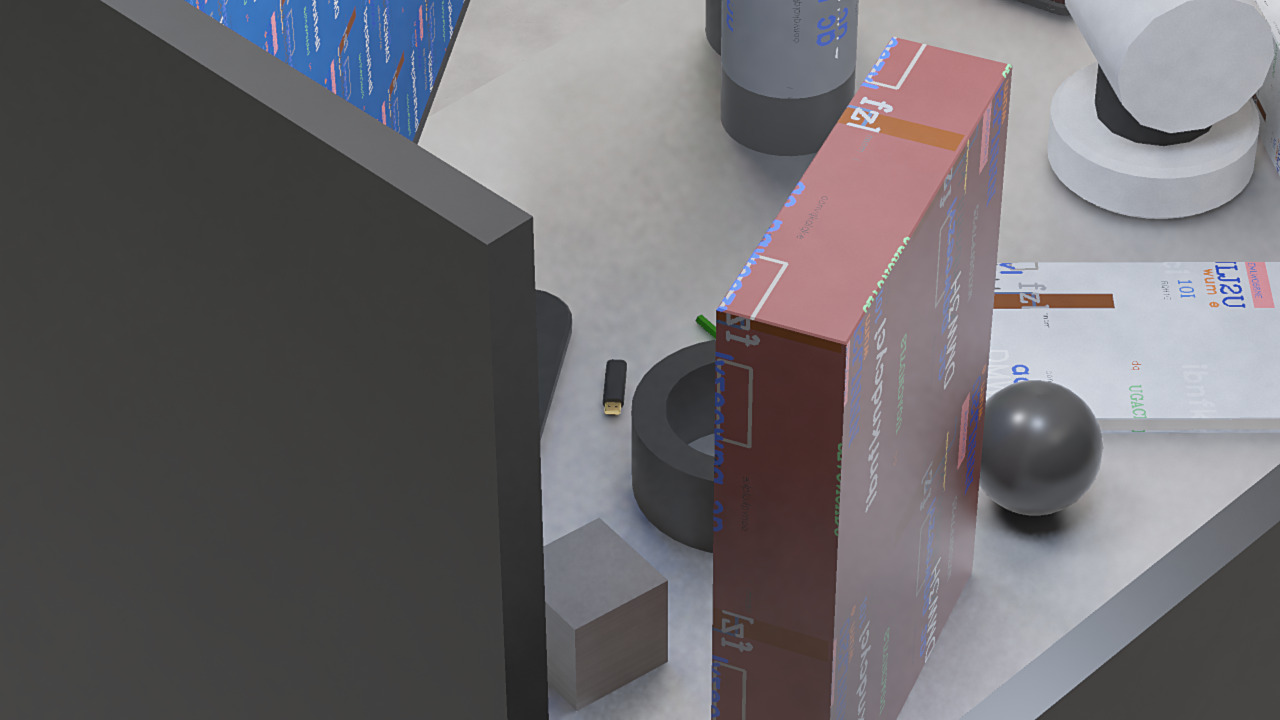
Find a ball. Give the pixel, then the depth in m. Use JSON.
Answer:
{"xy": [1038, 447], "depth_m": 1.681}

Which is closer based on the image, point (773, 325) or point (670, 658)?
point (773, 325)

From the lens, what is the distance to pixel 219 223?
120.2 centimetres

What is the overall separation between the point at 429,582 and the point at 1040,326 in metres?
0.68

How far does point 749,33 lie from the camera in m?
1.91

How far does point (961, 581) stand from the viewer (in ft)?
5.50

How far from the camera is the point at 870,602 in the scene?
150.8 centimetres

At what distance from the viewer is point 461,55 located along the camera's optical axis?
344.2 cm

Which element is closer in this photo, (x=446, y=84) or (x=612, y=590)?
(x=612, y=590)

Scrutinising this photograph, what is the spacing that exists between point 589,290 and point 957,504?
314 millimetres

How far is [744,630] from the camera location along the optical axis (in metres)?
1.48

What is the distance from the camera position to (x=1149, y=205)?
189.6cm

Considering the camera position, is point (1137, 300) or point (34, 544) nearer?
point (34, 544)

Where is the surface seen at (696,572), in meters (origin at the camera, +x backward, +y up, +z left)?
(-1.696, -0.104, -0.028)

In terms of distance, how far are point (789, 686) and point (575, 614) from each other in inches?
5.67

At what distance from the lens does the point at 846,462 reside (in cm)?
140.4

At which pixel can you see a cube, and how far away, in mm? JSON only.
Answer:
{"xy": [601, 614], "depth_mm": 1598}

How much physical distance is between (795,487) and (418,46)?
0.44 m

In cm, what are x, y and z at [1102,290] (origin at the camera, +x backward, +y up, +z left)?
(-184.3, 3.7, -24.5)
